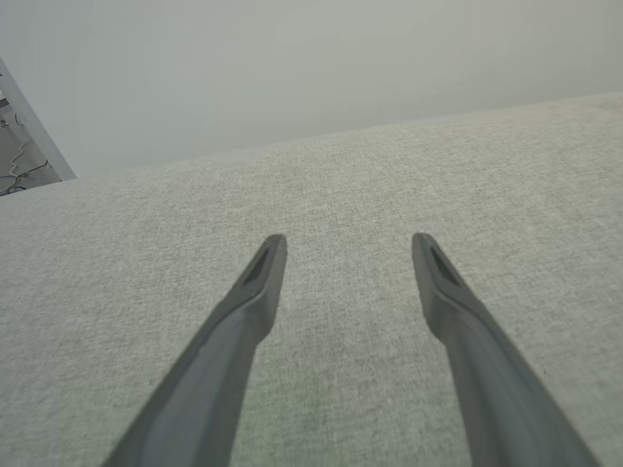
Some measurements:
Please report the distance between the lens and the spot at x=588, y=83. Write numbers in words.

fifty centimetres

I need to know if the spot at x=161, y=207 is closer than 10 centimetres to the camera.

no

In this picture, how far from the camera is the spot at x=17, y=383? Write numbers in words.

thirteen centimetres

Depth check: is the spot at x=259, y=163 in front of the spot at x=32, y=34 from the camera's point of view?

yes

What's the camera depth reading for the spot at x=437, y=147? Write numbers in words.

twenty-two centimetres

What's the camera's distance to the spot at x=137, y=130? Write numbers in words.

fifty-two centimetres

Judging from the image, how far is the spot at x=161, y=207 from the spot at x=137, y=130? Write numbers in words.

thirty-eight centimetres

